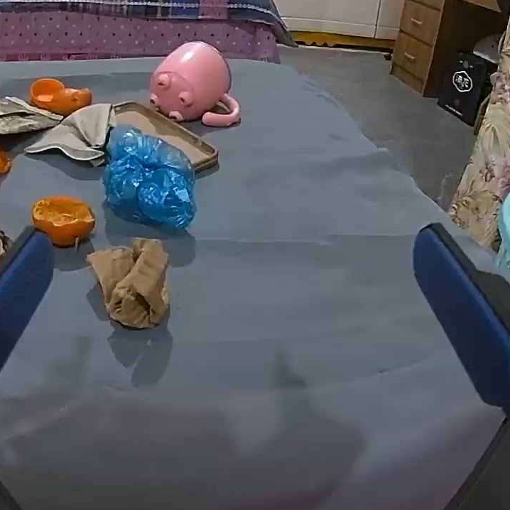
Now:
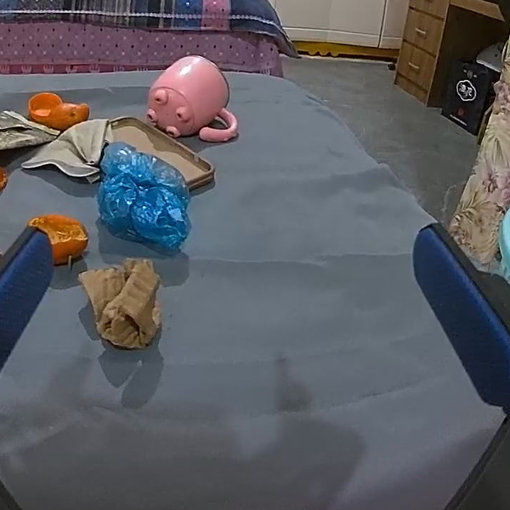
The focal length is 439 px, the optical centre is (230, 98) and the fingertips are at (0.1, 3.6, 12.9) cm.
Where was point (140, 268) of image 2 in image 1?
[150, 247]
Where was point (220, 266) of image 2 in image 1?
[226, 245]
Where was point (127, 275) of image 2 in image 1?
[136, 255]
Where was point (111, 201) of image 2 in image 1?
[118, 182]
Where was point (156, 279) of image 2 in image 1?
[166, 258]
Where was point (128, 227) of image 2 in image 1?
[135, 208]
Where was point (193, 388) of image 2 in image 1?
[200, 369]
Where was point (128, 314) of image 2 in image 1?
[138, 293]
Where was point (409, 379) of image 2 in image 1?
[413, 356]
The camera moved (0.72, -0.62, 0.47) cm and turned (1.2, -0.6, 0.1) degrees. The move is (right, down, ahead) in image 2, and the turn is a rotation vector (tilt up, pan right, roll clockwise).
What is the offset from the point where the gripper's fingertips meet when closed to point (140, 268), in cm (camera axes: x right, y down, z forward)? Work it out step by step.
Same point in image 1: (150, 247)
Lens distortion: too large to triangulate
Estimated depth ≈ 22.8 cm
Right of the camera ≈ -5.0 cm
Down from the camera ≈ 9.5 cm
From the fingertips = (right, down, depth) - fingertips = (-5.0, 9.5, 22.8) - (0.1, 3.6, 12.9) = (-5.1, 5.9, 9.9) cm
Between the fingers? no
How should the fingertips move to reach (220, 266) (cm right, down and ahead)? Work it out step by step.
Same point in image 1: (226, 245)
Lens distortion: small
Corrected for the turn = (226, 245) rotated by (-1.2, 0.6, -0.1) degrees = (231, 255)
Disparity in x = 231 - 220 = 11 px
Pixels from centre = 231 - 230 = 1 px
Depth = (focal length * move right - pixels from centre * move ahead) / disparity = (439 * 0.72 - 1 * 0.47) / 11 = (316.08 - 0.47) / 11 = 315.61 / 11 = 28.7 cm
Right of the camera ≈ -0.7 cm
Down from the camera ≈ 11.5 cm
From the fingertips = (right, down, depth) - fingertips = (-0.7, 11.5, 28.7) - (0.1, 3.6, 12.9) = (-0.8, 7.9, 15.8) cm
Between the fingers? no
